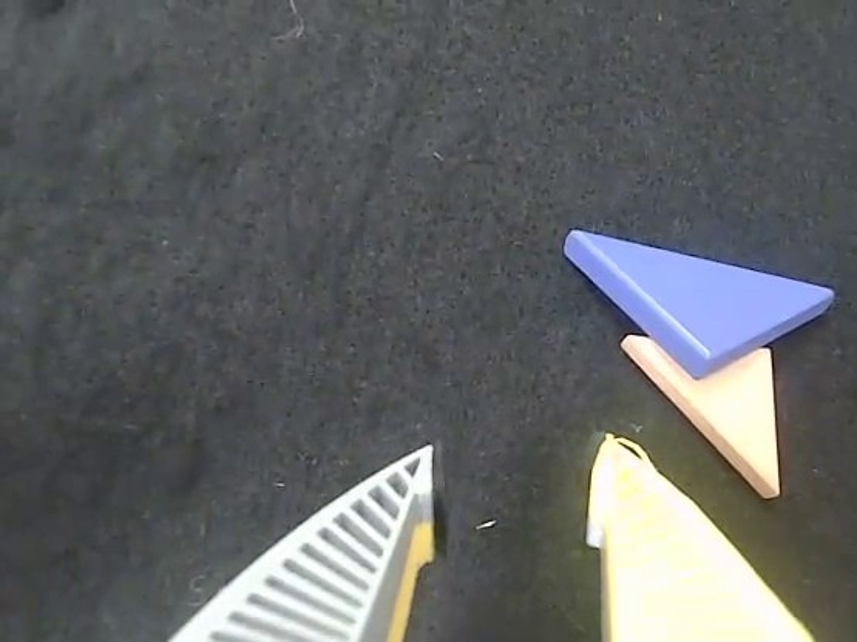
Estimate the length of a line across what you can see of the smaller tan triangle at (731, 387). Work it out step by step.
True span ≈ 2.6 cm
Endpoints: (694, 423), (769, 352)
Span in pixels = √((769 - 694)² + (423 - 352)²) = 103 px
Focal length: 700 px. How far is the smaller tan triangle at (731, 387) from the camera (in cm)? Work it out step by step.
Depth = focal length · true span / span in pixels = 700 · 2.6 / 103 = 17.7 cm
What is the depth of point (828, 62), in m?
0.196
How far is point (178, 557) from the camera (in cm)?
15.5
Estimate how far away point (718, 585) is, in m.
0.093
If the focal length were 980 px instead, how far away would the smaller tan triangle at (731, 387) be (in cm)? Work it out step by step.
Depth = focal length · true span / span in pixels = 980 · 2.6 / 103 = 24.7 cm
